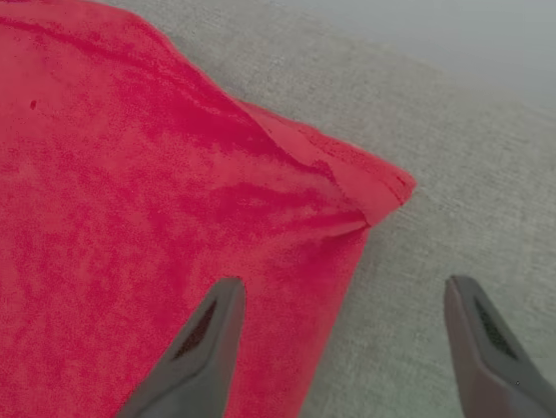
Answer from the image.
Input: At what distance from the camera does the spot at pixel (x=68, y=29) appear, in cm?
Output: 22.1cm
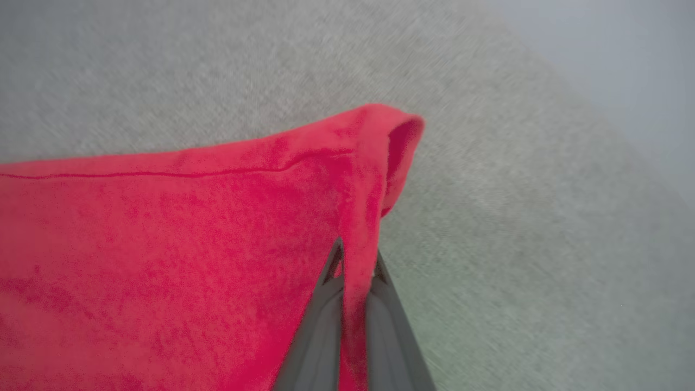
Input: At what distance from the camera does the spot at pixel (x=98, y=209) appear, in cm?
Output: 13.6cm
